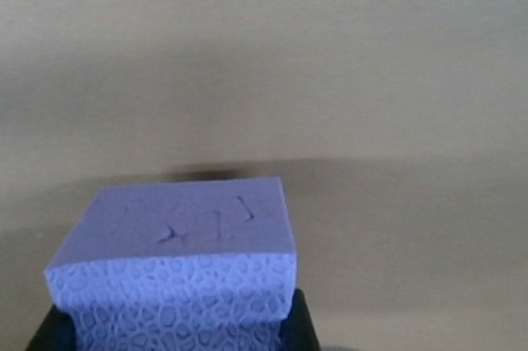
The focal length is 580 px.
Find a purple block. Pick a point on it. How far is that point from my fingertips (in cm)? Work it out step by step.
Where the fingertips would meet: at (180, 316), depth ≈ 16.4 cm
Purple block: at (171, 276), depth ≈ 13.6 cm
Ahead = object depth - fingertip depth = 13.6 - 16.4 = -2.8 cm
Right of the fingertips ≈ 0.0 cm
Down from the fingertips ≈ -2.0 cm
Straight-line distance = √(ahead² + right² + down²) = √((-2.8)² + 0.0² + (-2.0)²) = 3.4 cm
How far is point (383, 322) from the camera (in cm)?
22.8
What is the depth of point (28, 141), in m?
0.223
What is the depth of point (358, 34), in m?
0.206
